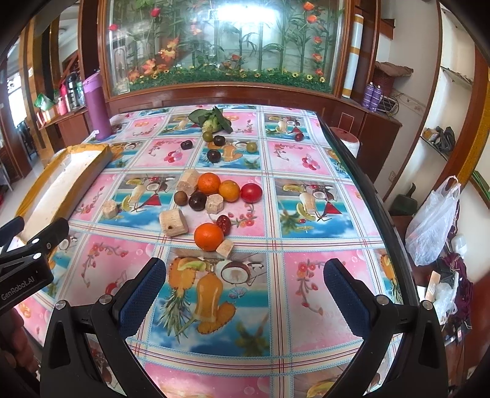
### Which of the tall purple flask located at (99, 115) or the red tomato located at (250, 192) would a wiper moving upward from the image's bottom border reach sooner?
the red tomato

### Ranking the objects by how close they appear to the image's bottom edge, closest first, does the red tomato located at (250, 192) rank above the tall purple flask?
yes

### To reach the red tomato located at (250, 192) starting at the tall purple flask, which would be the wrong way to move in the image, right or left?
left

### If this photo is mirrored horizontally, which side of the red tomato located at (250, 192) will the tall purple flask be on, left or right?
right

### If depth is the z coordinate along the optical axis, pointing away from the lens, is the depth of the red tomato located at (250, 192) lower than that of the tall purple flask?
yes

